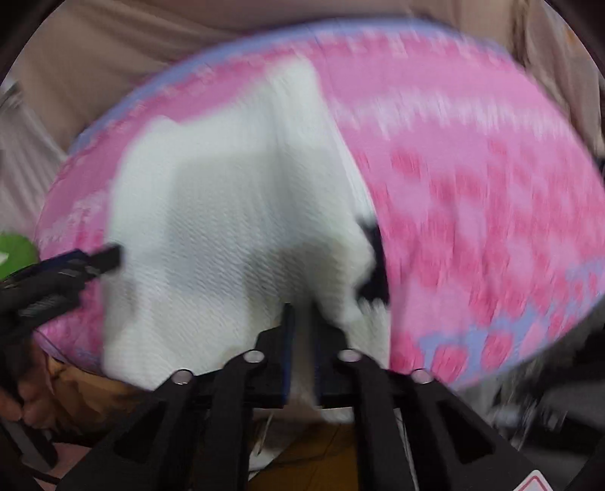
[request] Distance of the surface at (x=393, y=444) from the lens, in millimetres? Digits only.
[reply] 40
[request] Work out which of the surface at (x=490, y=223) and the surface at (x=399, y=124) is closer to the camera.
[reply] surface at (x=490, y=223)
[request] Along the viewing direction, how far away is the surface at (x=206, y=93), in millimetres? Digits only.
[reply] 300
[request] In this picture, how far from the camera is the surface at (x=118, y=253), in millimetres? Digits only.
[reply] 133
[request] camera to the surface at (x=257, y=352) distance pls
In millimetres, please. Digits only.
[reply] 79
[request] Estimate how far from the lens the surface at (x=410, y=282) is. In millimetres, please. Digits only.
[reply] 152
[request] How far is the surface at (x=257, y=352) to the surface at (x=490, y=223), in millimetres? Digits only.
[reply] 202
